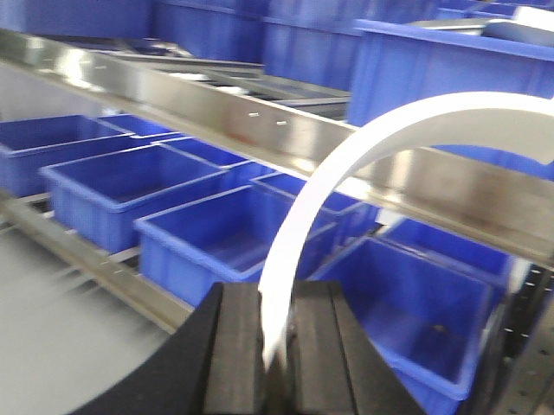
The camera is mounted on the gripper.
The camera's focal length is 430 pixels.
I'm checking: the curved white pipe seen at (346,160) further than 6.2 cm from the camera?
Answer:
yep
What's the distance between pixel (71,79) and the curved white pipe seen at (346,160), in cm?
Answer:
107.1 cm
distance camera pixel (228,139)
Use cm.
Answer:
79.2 cm
